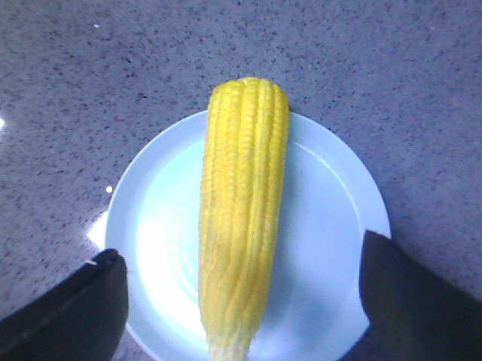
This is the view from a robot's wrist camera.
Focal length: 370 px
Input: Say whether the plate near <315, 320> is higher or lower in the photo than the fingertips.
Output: lower
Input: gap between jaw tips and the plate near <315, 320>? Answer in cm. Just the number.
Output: 14.5
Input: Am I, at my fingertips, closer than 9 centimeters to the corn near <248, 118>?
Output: no
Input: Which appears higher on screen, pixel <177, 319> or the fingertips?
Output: the fingertips
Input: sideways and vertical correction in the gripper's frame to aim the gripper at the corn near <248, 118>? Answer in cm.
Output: 0.2 to the right / 2.5 up
